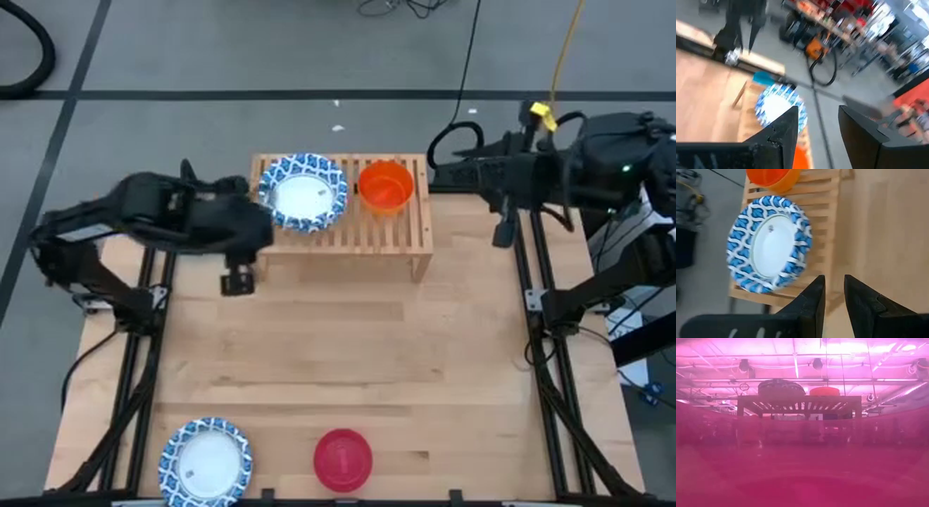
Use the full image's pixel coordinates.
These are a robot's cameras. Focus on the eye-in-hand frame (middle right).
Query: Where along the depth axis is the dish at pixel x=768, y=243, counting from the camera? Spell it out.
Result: Thirty-four centimetres.
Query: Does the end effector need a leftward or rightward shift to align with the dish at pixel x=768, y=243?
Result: Left.
